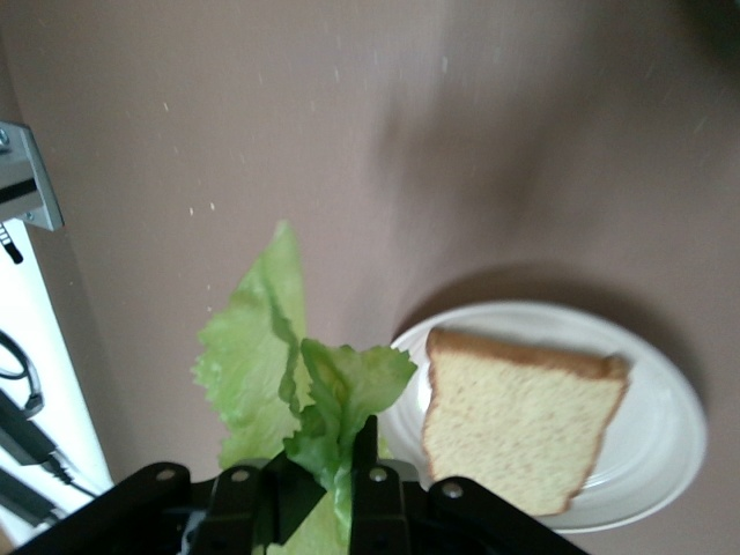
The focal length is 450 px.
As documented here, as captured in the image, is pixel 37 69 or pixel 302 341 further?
pixel 37 69

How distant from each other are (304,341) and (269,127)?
0.535 ft

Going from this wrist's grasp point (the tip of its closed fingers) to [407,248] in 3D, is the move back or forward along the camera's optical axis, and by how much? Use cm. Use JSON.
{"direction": "forward", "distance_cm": 10.9}

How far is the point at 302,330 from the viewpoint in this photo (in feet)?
0.498

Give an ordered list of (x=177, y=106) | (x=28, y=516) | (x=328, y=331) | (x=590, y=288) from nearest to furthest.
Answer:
1. (x=590, y=288)
2. (x=177, y=106)
3. (x=328, y=331)
4. (x=28, y=516)

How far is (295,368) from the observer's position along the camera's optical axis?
0.148 meters

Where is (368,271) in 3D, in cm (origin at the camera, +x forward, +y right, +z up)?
(29.0, -0.3, 0.5)

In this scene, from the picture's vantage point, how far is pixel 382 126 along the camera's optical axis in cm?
23.9

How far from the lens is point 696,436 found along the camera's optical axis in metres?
0.248

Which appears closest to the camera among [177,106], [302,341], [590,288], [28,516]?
[302,341]

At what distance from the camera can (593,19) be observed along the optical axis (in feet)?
0.610

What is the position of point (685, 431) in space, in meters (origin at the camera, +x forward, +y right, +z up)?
(0.252, 0.178, -0.087)

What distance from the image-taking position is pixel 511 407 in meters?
0.283

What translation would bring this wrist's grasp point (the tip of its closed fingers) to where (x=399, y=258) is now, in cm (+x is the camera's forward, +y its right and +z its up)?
(11.4, 2.7, 7.3)

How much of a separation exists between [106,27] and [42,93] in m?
0.081

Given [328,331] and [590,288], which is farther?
[328,331]

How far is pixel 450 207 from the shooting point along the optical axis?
0.822ft

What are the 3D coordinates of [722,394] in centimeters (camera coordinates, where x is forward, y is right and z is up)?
(25.8, 20.3, -6.7)

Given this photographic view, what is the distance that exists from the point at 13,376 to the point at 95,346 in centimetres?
19.0

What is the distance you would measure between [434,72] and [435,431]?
0.728ft

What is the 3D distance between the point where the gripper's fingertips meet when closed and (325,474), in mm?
35

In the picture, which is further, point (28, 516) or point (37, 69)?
point (28, 516)

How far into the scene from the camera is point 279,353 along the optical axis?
14.7 centimetres

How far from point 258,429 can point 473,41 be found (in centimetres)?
18.9

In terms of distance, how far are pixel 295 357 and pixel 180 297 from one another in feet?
0.832

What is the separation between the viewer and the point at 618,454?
288mm

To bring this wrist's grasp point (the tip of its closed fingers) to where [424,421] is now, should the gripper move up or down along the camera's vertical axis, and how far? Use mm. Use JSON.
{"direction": "down", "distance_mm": 38}
